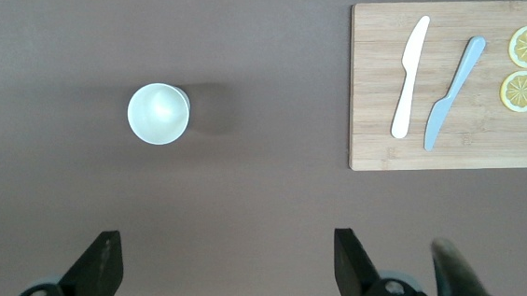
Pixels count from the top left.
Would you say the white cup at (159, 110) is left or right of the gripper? For the white cup at (159, 110), it's left.
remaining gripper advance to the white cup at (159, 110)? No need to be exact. 37 cm more.
